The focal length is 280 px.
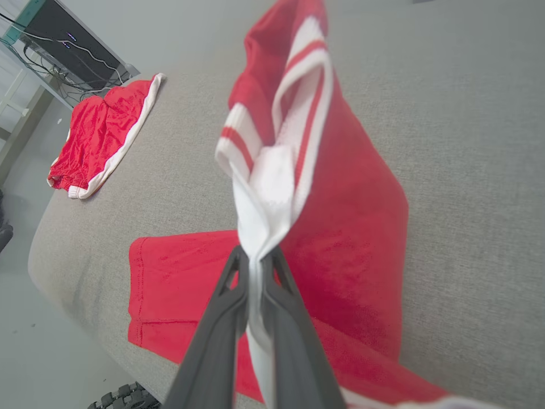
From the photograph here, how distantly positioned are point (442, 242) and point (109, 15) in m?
1.038

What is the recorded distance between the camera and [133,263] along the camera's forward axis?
0.291 metres

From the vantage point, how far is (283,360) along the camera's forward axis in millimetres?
60

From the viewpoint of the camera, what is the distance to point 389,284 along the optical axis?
0.583 ft

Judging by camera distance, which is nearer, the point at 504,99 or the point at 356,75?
the point at 504,99

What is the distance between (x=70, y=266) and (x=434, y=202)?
48.2 cm

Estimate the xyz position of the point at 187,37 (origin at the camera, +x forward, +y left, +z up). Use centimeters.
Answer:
(80.6, 24.4, 47.3)

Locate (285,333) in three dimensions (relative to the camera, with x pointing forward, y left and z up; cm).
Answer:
(6.4, -0.3, -3.1)

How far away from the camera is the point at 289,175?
0.087 m

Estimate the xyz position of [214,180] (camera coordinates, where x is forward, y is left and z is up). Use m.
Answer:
(0.310, 0.065, 0.027)

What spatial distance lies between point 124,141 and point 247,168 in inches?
17.11

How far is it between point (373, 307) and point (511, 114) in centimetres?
16.6

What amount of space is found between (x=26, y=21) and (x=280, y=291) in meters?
1.857

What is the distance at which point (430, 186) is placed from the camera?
0.205 meters

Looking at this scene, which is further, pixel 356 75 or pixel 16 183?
pixel 16 183

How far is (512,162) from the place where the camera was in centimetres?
18.9

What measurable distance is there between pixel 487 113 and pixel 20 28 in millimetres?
1838

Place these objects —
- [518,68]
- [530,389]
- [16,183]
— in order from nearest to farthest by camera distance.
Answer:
[530,389] → [518,68] → [16,183]

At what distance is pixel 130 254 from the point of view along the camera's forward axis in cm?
29.9

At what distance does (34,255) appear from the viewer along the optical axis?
0.502m

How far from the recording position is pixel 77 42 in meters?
1.403

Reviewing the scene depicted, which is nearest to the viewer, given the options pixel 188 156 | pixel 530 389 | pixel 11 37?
pixel 530 389

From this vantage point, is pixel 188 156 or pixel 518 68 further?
pixel 188 156
